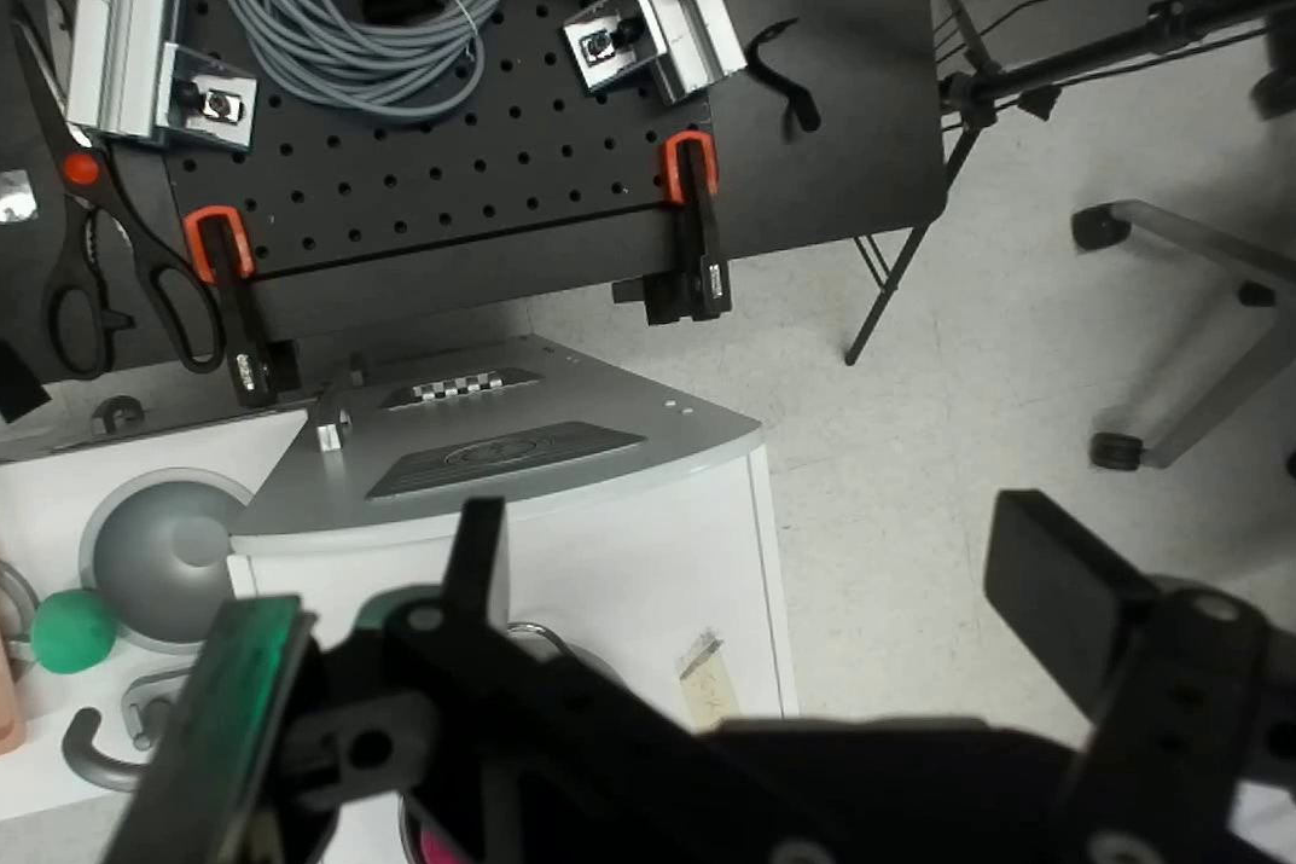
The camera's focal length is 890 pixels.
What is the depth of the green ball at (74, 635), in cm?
70.5
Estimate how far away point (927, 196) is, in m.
0.559
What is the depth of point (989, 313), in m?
1.322
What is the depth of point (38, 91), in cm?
46.4
